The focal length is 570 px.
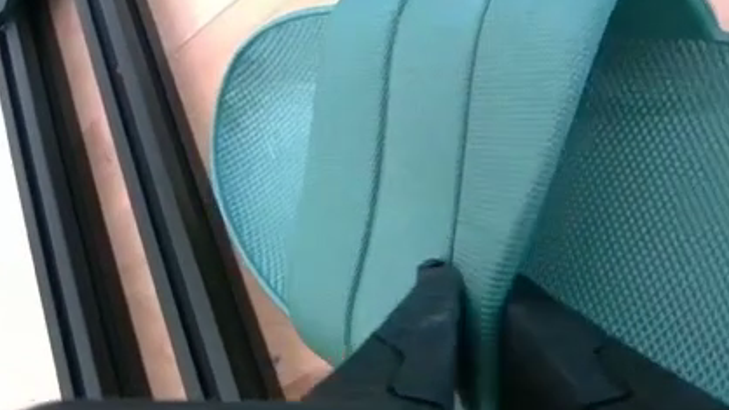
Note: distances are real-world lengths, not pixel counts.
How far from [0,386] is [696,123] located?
0.26 meters

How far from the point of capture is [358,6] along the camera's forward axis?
0.13 m

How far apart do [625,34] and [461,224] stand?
6.0 cm

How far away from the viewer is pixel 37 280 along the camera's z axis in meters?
0.22

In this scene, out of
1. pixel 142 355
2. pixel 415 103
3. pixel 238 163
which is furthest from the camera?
pixel 142 355

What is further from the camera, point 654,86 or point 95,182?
point 95,182

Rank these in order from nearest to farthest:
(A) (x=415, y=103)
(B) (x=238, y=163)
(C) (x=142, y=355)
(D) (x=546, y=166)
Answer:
(D) (x=546, y=166)
(A) (x=415, y=103)
(B) (x=238, y=163)
(C) (x=142, y=355)

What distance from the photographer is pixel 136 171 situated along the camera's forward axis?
204 millimetres

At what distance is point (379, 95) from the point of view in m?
0.12

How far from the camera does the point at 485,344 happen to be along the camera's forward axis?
7.5cm

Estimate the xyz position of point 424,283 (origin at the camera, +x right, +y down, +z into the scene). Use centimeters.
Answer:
(1.0, 1.3, 9.4)

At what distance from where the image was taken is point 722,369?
10.7 centimetres

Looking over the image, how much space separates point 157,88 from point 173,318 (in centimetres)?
8.6

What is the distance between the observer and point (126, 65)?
211mm

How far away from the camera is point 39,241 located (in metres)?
0.22

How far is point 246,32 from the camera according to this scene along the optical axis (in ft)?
0.70

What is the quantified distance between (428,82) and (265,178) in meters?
0.07

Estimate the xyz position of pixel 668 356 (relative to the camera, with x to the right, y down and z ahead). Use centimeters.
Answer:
(6.1, 3.1, 11.0)

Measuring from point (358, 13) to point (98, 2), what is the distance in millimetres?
155

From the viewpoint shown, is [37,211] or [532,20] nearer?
[532,20]

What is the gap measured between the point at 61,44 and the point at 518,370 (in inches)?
10.33

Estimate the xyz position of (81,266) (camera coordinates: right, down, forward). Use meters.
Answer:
(-0.103, 0.022, 0.214)
